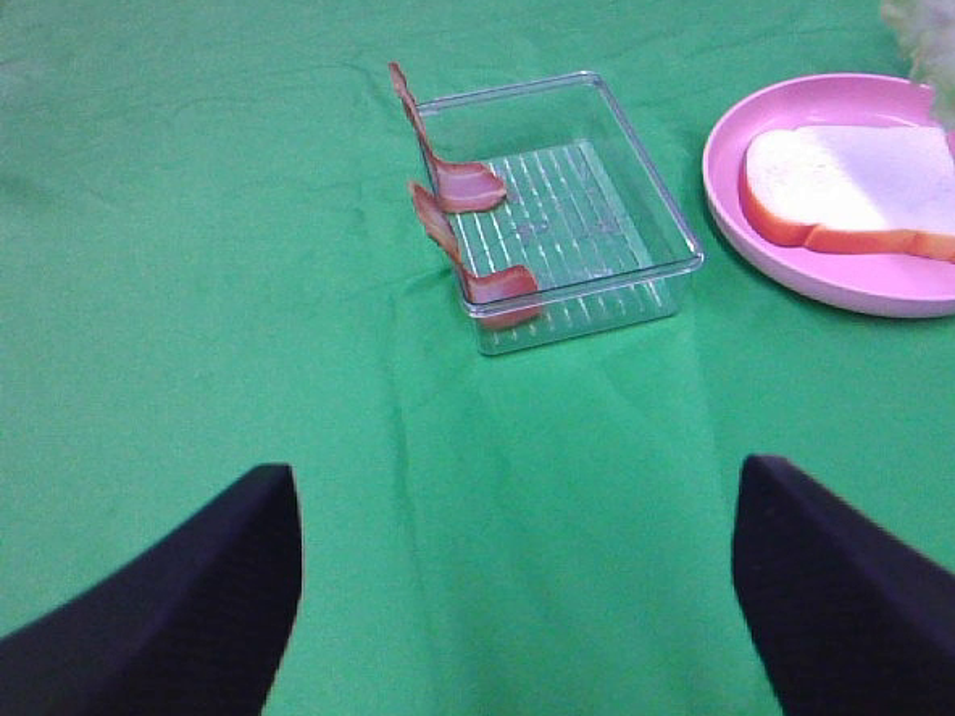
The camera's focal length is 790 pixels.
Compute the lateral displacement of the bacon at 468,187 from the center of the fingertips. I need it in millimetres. 24 mm left.
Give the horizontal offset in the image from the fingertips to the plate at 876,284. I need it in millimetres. 216 mm right.
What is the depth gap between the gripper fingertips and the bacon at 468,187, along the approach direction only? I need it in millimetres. 432 mm.
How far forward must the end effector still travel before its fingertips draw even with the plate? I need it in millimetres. 334 mm.
